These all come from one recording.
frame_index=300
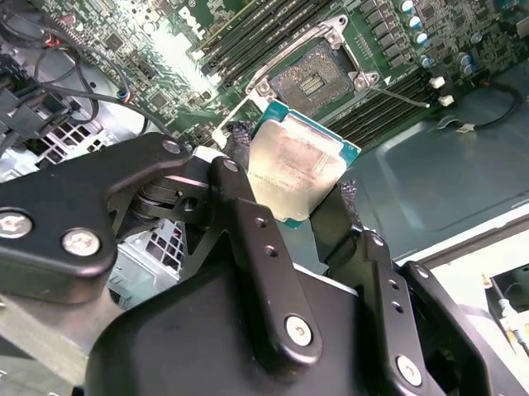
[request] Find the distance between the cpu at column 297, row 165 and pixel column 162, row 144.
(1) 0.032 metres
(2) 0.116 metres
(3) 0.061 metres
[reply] 3
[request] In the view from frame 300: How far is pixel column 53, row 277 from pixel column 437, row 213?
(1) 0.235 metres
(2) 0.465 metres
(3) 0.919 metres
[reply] 1
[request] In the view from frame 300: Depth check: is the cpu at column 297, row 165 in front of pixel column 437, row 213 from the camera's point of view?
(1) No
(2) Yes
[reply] 2
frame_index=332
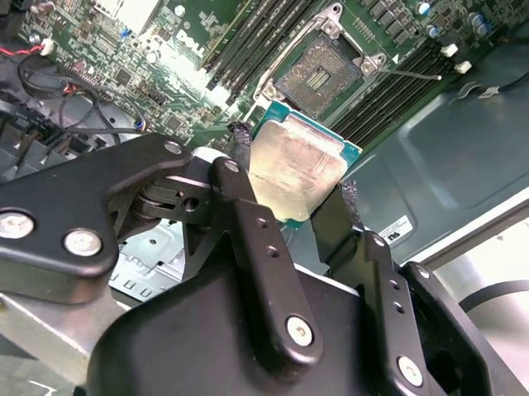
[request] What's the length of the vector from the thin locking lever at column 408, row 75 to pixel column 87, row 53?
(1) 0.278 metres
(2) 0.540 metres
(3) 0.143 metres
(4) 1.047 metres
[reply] 1
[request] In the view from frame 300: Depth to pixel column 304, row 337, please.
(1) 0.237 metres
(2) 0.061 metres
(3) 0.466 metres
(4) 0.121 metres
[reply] 2
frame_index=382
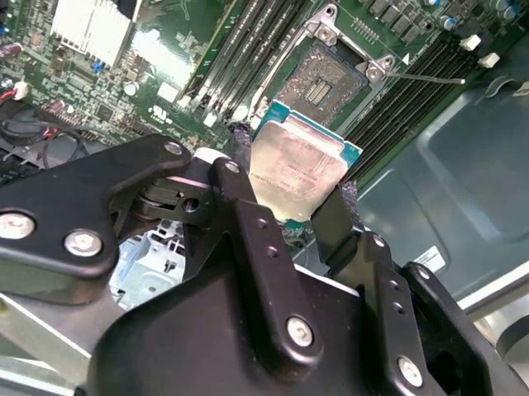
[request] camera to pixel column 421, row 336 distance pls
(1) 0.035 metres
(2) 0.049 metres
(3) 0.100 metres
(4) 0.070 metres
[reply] 3
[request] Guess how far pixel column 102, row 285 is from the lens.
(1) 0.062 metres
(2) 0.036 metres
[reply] 1
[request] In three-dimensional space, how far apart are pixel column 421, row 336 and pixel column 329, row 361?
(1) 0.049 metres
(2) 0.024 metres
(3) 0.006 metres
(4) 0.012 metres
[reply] 1
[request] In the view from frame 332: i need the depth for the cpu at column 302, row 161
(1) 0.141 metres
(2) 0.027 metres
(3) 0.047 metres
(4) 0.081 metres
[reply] 1
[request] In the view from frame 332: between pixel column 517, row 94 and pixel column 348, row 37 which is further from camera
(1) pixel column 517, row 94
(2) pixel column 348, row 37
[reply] 2
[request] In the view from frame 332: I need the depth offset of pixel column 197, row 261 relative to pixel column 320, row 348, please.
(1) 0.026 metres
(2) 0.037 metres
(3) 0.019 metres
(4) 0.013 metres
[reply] 2
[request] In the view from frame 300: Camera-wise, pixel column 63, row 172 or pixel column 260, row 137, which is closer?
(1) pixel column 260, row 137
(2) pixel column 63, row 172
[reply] 2
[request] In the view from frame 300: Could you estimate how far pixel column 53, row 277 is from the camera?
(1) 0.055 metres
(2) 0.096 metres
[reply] 1
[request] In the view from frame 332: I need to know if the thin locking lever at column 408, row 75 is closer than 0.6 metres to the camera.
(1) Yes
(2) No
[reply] 1
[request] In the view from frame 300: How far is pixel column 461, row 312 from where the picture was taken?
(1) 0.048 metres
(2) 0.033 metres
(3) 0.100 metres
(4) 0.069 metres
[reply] 3
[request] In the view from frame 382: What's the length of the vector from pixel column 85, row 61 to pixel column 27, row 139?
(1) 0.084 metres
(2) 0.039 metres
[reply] 1
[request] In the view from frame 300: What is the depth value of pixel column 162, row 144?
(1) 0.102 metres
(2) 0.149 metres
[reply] 1
